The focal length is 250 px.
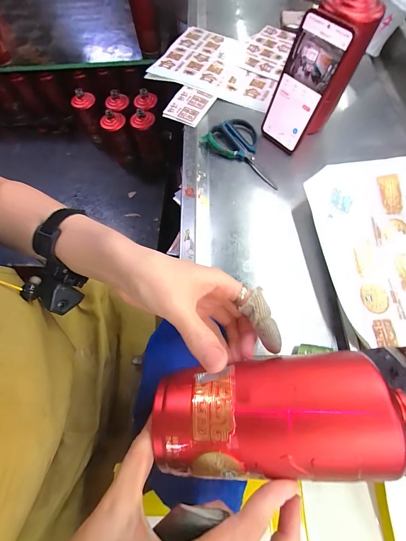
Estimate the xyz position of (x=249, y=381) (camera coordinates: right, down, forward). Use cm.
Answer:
(3.7, 8.8, 20.4)

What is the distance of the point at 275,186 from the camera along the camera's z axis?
0.418m

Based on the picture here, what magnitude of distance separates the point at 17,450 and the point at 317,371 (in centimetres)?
20.4

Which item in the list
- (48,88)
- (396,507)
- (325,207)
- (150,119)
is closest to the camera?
(396,507)

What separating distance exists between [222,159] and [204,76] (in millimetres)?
229

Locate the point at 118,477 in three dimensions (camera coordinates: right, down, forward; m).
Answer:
(-0.057, 0.138, 0.172)

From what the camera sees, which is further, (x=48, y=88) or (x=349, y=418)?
(x=48, y=88)

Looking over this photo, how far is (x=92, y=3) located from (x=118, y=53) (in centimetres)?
26.9

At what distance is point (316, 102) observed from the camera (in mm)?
379

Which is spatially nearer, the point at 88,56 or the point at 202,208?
the point at 202,208

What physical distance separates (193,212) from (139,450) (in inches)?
12.56

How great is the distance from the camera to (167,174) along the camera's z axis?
0.967m

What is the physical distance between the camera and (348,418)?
0.585ft

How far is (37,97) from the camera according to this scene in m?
1.004

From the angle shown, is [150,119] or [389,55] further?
[150,119]

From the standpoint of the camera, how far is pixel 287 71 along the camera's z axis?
1.254 feet

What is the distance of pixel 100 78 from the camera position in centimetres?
92.8

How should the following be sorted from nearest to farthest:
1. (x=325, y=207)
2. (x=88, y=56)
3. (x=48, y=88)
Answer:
(x=325, y=207), (x=48, y=88), (x=88, y=56)

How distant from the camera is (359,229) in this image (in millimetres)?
370

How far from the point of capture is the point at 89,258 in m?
0.237

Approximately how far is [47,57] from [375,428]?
1.314m

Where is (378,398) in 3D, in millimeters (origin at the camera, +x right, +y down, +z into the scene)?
(123, 90, 179)

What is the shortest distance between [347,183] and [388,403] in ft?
1.034
